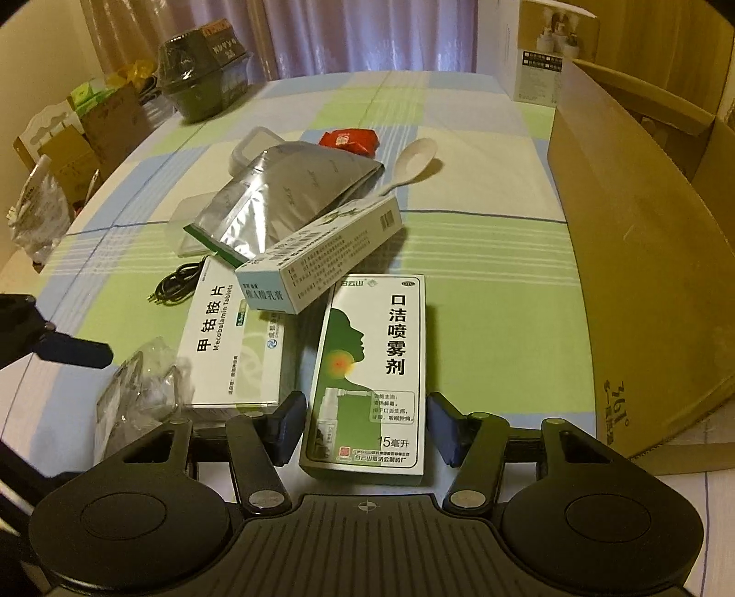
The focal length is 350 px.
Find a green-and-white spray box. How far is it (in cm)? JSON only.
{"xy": [367, 377], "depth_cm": 16.6}
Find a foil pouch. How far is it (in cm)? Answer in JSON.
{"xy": [285, 201], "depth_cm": 23.4}
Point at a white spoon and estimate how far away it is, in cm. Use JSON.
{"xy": [408, 160], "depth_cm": 31.9}
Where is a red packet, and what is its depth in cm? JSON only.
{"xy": [350, 137], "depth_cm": 33.9}
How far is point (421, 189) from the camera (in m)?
0.300
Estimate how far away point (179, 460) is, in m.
0.066
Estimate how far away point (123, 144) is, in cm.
92.6
